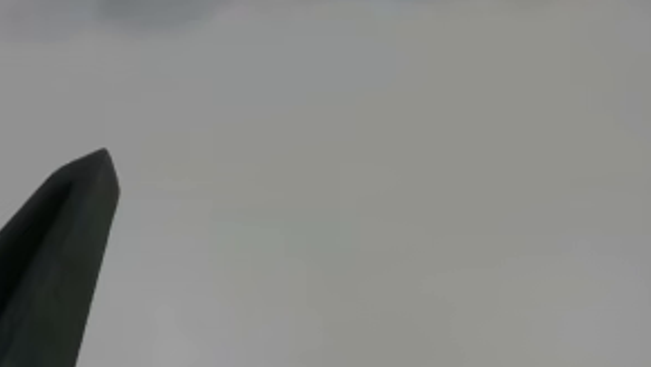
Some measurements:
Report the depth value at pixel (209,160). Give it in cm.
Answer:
35.1 cm
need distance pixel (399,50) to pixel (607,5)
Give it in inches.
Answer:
5.5 in
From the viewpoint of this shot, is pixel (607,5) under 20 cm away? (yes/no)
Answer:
no
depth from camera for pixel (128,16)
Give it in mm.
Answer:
459 mm
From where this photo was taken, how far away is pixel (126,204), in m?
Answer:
0.329 m
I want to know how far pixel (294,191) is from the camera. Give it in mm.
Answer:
332 mm
